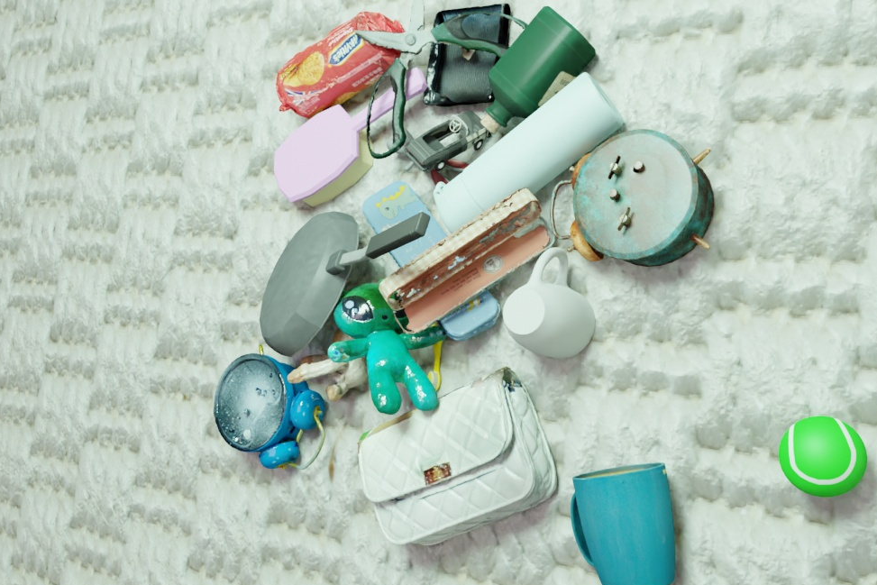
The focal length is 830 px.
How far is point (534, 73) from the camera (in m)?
0.826
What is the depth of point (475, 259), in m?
0.814
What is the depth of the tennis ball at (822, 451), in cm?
66.9
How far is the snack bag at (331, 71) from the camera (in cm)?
98.7
